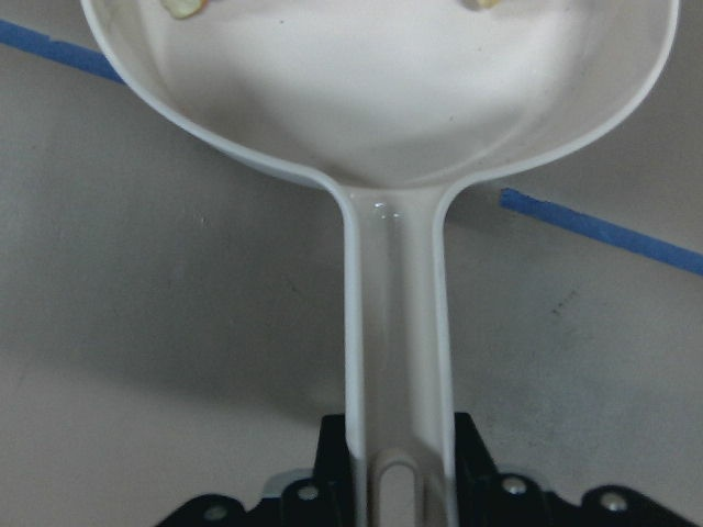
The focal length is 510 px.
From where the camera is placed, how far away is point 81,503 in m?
0.23

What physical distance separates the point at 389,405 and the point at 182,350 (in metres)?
0.12

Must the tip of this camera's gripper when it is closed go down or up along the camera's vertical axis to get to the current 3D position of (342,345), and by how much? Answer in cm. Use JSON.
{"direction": "up", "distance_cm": 2.1}

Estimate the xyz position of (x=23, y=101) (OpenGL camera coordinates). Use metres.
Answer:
(-0.145, 0.072, -0.223)

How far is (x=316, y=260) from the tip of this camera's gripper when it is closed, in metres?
0.10

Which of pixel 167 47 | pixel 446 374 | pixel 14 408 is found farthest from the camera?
pixel 14 408

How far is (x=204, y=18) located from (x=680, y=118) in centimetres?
22.3

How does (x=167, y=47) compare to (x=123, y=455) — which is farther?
(x=123, y=455)

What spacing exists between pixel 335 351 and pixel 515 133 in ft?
0.41

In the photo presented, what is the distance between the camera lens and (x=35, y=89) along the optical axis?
0.733ft

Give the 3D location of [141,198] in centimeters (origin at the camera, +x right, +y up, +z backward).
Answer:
(-9.5, 3.0, -22.7)

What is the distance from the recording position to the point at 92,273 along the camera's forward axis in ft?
0.74

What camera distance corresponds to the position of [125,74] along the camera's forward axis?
0.16 meters

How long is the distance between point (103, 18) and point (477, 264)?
0.579 ft

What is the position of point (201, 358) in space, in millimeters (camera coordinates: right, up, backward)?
(-69, -42, -231)

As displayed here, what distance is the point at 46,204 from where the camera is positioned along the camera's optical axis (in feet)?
0.74

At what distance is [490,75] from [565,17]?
4.1 cm

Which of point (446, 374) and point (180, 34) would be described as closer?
point (446, 374)

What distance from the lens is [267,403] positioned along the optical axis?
0.765 ft

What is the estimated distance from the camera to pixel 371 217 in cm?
15.7

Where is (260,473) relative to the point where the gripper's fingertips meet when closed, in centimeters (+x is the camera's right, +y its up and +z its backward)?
(-5.5, -3.8, -7.4)

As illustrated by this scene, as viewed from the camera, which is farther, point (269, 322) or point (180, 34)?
point (269, 322)

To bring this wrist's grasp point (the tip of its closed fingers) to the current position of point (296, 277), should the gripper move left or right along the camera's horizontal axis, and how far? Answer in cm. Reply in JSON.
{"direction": "left", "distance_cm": 3.9}

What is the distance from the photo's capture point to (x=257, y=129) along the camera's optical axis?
8.26 inches

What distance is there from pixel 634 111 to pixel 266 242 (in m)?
0.18

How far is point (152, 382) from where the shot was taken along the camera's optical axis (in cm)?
22.9

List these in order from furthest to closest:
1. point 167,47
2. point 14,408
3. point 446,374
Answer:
1. point 14,408
2. point 167,47
3. point 446,374
